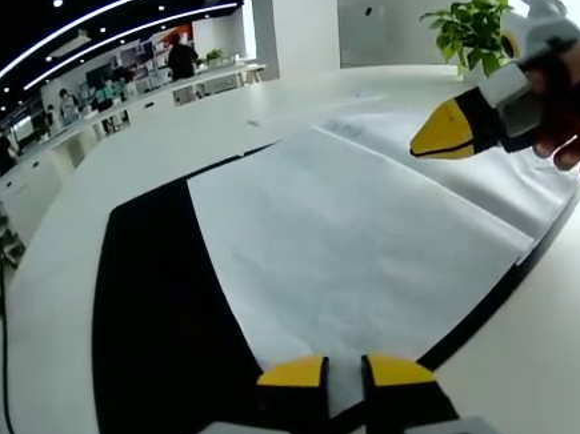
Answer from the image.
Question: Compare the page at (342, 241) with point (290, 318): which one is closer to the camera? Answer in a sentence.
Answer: From the camera's viewpoint, the closer of the page at (342, 241) and point (290, 318) is point (290, 318).

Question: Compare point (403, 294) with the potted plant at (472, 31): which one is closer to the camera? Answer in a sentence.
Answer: From the camera's viewpoint, the closer of point (403, 294) and the potted plant at (472, 31) is point (403, 294).

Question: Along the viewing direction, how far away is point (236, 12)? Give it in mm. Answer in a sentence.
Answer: Measured from the camera, point (236, 12) is 5285 mm away.

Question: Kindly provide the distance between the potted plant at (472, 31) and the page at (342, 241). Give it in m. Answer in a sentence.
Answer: Between the potted plant at (472, 31) and the page at (342, 241), the distance is 0.818 m.

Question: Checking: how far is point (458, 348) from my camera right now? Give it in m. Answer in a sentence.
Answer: From the lens, point (458, 348) is about 0.109 m away.

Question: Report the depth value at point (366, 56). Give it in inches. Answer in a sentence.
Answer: Point (366, 56) sits 116.9 in from the camera.

